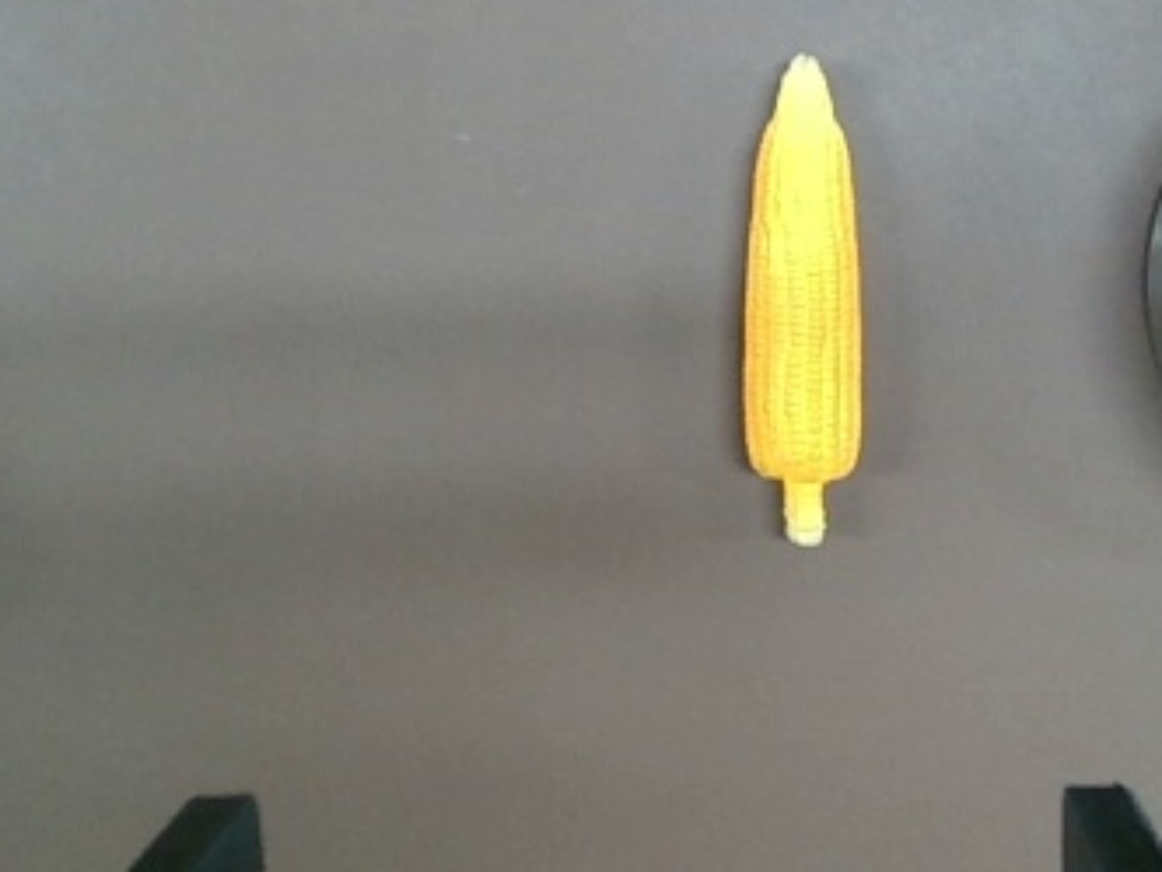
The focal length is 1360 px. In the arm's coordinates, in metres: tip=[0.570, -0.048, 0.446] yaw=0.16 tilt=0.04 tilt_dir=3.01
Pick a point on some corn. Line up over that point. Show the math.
Corn: at (799, 309)
Spot straight below the gripper: (757, 358)
Offset right in the image ≈ 0.017 m
Offset up in the image ≈ 0.020 m
Image right, in the arm's axes = (cos(yaw), sin(yaw)) = (cos(0.16), sin(0.16)) = (0.987, 0.159)
Image up, in the arm's axes = (-sin(yaw), cos(yaw)) = (-0.159, 0.987)
Move = offset right × image right + offset up × image up = 0.017 × (0.987, 0.159) + 0.020 × (-0.159, 0.987) = (0.014, 0.022) m
Target = tip + move = (0.570, -0.048) + (0.014, 0.022) = (0.584, -0.026) m
Length of the move = √(0.014² + 0.022²) = 0.026 m
Lined up before the move (within 0.02 m)? 0.026 ≥ 0.02, so no
